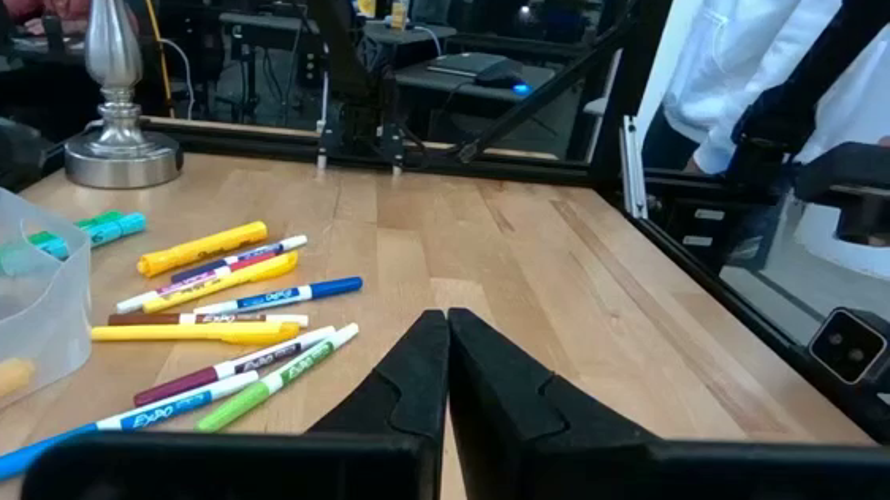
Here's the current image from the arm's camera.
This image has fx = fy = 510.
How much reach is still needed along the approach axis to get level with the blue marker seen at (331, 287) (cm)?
Around 29.2 centimetres
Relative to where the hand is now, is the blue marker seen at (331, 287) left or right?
Left
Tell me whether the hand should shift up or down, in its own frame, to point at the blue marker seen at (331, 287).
Down
